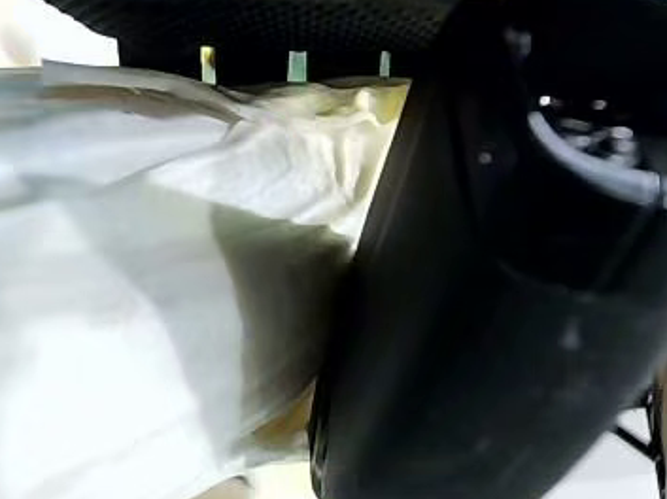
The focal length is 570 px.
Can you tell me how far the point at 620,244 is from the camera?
0.048 m

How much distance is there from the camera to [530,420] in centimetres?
6.1

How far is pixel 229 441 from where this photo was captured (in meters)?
0.071

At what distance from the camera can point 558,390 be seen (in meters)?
0.058

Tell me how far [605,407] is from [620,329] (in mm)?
11

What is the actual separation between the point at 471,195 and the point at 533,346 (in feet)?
0.052

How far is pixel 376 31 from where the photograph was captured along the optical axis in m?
0.071

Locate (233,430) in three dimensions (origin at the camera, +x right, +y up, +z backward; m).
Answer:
(-0.012, -0.021, -0.071)

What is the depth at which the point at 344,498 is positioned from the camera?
7.1 centimetres

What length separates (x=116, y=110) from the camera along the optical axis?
0.223 ft

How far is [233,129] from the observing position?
0.074 m

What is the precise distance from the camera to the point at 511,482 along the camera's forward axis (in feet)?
0.224

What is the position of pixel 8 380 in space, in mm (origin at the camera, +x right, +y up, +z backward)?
(-41, -16, -72)

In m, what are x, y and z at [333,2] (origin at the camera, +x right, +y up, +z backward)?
(0.000, 0.031, -0.069)
